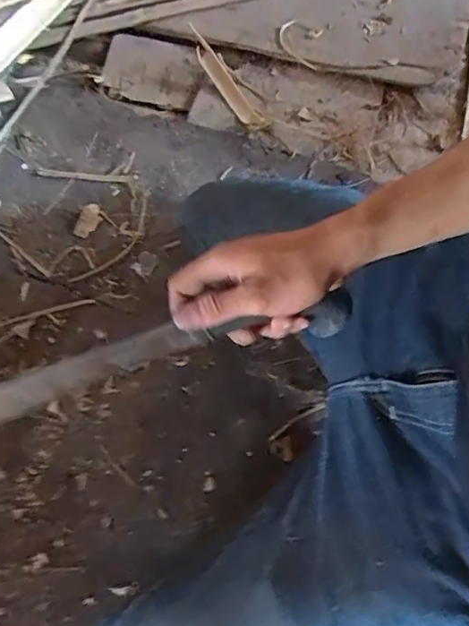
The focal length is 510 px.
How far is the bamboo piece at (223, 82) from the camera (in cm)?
94.3
